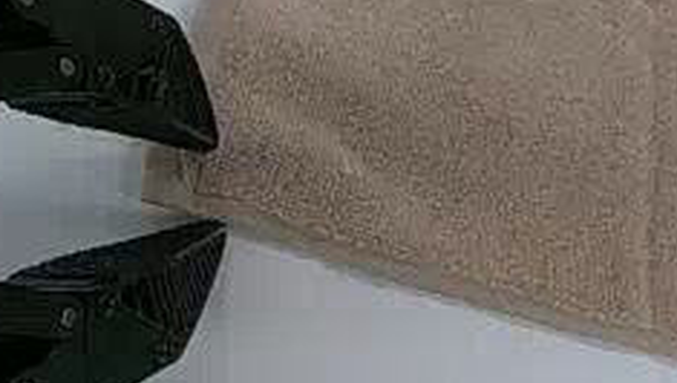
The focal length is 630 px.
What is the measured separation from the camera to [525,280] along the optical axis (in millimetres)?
270

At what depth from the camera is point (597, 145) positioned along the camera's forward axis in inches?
11.59

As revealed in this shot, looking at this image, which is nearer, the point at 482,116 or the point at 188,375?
the point at 188,375

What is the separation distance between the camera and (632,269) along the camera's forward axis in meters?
0.281

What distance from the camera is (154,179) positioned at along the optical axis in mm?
244

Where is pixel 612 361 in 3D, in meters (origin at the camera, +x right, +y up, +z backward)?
(0.127, -0.079, -0.275)

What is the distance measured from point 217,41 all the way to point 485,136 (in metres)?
0.123

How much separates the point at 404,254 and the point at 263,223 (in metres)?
0.059

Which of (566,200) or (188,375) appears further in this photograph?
(566,200)

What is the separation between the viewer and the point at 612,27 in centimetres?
31.5

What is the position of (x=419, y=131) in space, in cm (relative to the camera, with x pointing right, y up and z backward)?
(3.7, 2.7, -27.6)

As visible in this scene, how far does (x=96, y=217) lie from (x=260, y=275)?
0.206ft

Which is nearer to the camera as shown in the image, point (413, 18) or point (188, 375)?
point (188, 375)

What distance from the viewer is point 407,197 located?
26.8cm

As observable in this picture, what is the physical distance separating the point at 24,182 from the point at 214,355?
92mm

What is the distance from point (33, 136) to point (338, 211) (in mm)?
115

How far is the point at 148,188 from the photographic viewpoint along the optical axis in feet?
0.798

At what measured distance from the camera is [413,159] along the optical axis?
273 mm

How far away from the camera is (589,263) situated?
279mm

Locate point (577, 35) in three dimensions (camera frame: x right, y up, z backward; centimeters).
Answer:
(12.4, 8.1, -30.8)
